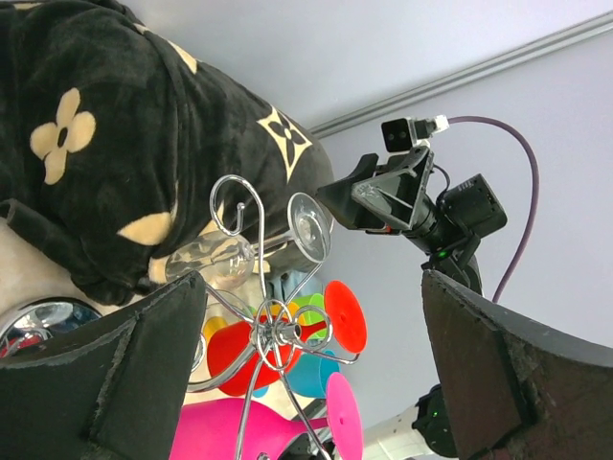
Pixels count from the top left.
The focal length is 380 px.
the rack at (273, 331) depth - 29.1 centimeters
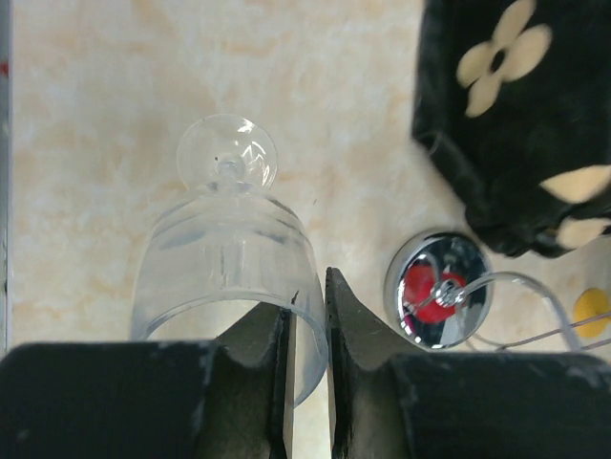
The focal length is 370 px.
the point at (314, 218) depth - 40.6 centimeters
